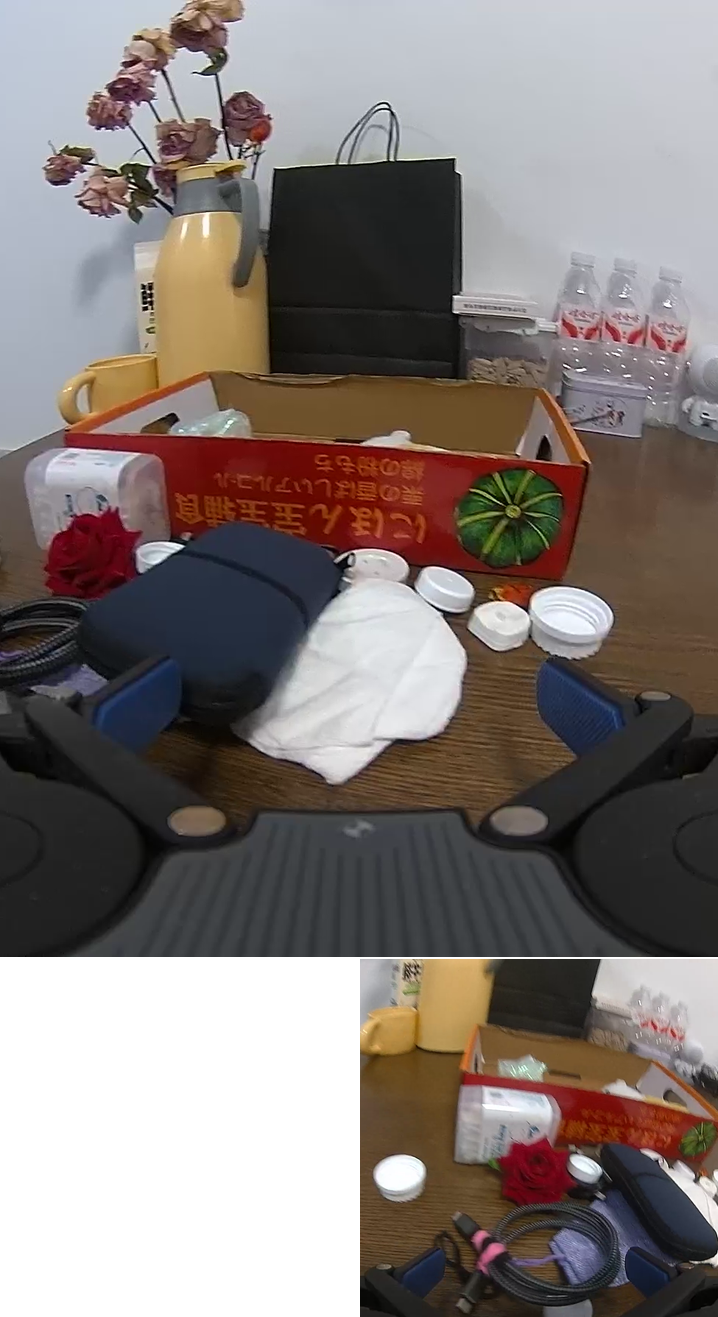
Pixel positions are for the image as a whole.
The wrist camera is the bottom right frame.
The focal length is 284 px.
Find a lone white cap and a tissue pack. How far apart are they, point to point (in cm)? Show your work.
Lone white cap: pixel (399, 1176), depth ≈ 20.1 cm
Tissue pack: pixel (503, 1123), depth ≈ 21.9 cm
Offset across the image ≈ 9.0 cm
Depth offset = 21.9 − 20.1 = 1.8 cm
Straight-line distance = √(offset across the image² + depth offset²) = √(9.0² + 1.8²) = 9.2 cm
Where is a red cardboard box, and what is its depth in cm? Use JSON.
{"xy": [613, 1116], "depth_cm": 27.7}
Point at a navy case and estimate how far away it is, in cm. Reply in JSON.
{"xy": [658, 1198], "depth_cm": 18.8}
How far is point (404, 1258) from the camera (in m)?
0.170
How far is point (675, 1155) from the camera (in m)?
0.331
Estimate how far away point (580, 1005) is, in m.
0.547
